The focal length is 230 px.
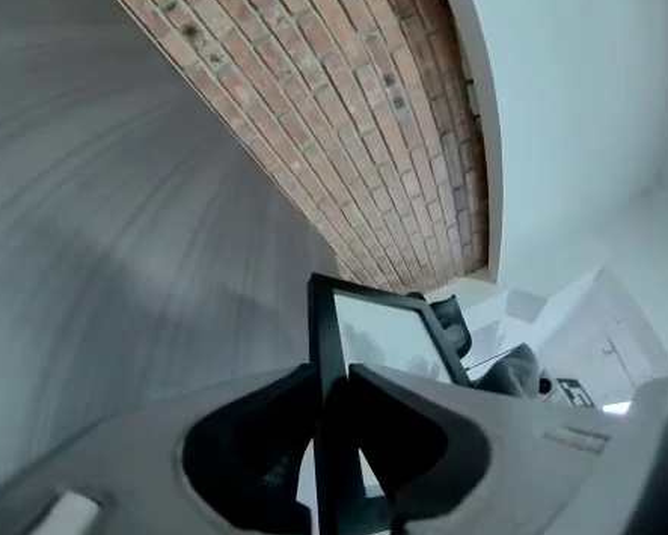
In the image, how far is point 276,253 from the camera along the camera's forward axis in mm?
513

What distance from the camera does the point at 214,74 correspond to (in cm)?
42.5

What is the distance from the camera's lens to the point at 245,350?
12.30 inches

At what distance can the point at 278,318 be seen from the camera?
41.8cm

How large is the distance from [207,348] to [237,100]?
59.5 centimetres

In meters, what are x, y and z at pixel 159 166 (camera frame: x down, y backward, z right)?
(-0.154, -0.283, -0.272)

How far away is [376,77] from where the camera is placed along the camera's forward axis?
0.49 meters

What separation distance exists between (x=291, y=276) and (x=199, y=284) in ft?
0.85

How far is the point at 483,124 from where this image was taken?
0.56 metres

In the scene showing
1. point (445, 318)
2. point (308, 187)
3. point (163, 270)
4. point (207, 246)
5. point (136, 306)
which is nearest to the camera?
point (136, 306)

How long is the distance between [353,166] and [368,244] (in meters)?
0.36

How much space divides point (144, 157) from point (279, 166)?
43.0 centimetres

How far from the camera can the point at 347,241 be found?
920mm

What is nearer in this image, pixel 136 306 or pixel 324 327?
pixel 324 327

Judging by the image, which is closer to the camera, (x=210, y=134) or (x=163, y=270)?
(x=163, y=270)

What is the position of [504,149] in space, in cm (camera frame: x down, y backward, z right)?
(-35.6, -54.8, 52.3)

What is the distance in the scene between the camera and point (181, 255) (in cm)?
27.7

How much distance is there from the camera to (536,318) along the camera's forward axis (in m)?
1.27

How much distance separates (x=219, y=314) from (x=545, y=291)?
160.4 cm

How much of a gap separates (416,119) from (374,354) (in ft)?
2.34

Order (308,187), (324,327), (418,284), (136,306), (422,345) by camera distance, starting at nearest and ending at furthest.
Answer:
(324,327)
(422,345)
(136,306)
(308,187)
(418,284)

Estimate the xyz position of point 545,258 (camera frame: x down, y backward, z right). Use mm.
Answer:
(-38, -1023, 1206)

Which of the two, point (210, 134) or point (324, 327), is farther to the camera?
point (210, 134)
